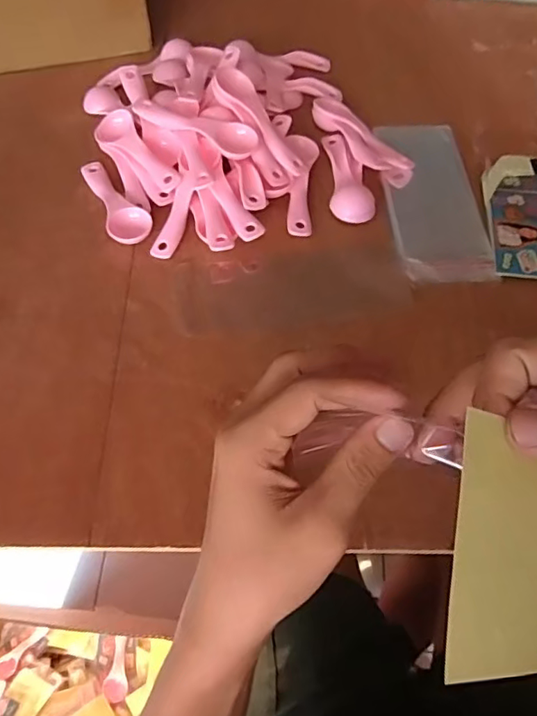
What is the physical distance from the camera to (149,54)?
59.1 cm

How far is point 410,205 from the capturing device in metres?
0.469

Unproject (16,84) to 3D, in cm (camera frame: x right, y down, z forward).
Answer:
(-27.2, -29.4, 56.6)

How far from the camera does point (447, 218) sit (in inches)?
18.05

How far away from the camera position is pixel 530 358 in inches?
8.22

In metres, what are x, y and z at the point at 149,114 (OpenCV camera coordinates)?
(-0.103, -0.209, 0.459)

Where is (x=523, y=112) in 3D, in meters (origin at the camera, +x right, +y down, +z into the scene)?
(0.245, -0.238, 0.534)

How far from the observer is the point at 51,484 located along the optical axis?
13.02 inches

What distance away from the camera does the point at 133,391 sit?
369 millimetres

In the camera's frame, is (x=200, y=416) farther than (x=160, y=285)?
No

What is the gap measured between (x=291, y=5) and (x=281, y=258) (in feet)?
1.504

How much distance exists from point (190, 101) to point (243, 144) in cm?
7.1

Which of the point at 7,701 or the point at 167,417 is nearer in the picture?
the point at 167,417

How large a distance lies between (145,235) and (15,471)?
211 mm

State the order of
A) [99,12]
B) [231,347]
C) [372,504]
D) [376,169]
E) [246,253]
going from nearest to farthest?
[372,504] → [231,347] → [246,253] → [376,169] → [99,12]

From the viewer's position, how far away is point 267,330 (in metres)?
0.394

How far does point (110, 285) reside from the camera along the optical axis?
41.9 centimetres

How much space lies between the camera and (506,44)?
0.597m

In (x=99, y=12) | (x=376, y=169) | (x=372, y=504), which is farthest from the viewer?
(x=99, y=12)

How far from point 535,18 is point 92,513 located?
697 mm

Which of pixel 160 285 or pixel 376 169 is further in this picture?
pixel 376 169

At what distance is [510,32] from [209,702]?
69.7cm

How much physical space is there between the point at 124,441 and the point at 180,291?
12.7 cm
